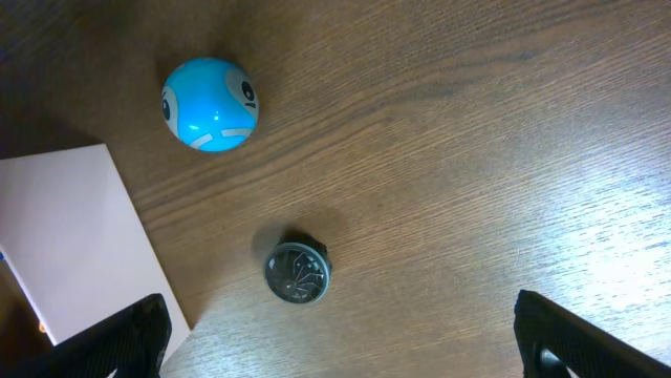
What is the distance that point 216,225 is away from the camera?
0.942ft

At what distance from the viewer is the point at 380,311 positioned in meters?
0.281

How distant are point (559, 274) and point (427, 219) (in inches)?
4.10

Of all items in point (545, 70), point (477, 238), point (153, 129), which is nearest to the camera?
point (545, 70)

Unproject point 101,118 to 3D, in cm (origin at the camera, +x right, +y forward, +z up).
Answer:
(-19.2, 28.1, 5.8)

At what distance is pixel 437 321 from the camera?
0.902 ft

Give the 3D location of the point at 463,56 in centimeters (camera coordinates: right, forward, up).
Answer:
(8.6, 22.3, 8.6)

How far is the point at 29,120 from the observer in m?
0.293

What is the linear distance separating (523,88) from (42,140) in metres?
0.388

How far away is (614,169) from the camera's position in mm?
224

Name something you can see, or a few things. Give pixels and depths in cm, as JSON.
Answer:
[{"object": "dark round disc", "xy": [299, 272], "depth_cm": 25.8}]

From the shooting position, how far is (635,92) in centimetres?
21.1

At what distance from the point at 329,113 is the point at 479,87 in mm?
103

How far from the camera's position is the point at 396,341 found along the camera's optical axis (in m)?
0.286

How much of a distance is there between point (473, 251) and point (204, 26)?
25.9cm

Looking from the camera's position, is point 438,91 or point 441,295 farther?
point 441,295

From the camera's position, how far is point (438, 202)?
0.250 meters

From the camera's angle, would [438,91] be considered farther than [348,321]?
No
